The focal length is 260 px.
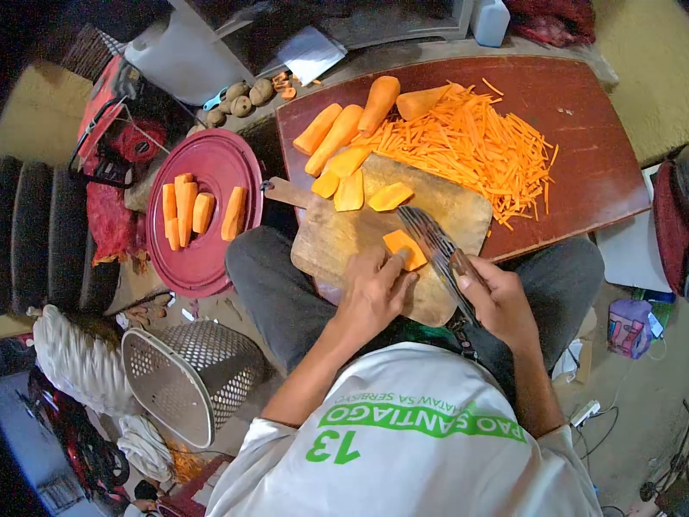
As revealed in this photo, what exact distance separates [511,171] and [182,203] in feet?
2.355

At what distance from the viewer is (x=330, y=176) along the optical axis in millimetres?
436

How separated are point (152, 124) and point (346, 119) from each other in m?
0.739

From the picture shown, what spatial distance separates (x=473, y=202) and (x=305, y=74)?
1.728 ft

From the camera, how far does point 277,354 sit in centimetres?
44.7

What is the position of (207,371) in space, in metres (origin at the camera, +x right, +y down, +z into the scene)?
(-0.397, 0.309, 0.625)

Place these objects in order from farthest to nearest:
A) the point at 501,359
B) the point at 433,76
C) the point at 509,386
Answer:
1. the point at 433,76
2. the point at 501,359
3. the point at 509,386

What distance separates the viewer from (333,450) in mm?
202

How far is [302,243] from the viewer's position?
1.478 ft

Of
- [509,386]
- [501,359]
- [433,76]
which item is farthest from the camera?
[433,76]

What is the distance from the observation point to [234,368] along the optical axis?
746mm

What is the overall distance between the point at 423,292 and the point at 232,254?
1.158 ft

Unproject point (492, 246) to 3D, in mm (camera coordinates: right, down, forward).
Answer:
(251, -24, 399)

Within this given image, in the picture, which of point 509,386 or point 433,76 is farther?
point 433,76

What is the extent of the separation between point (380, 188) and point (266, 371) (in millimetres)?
828

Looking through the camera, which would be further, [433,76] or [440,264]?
[433,76]

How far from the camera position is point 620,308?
613 millimetres

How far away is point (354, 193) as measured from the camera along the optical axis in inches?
16.73

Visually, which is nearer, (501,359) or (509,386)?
(509,386)

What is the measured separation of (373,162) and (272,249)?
0.234 metres

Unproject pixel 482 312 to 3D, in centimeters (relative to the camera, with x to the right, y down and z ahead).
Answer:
(17.1, 6.6, 29.1)

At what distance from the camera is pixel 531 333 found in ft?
0.887

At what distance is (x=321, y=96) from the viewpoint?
47.0 centimetres
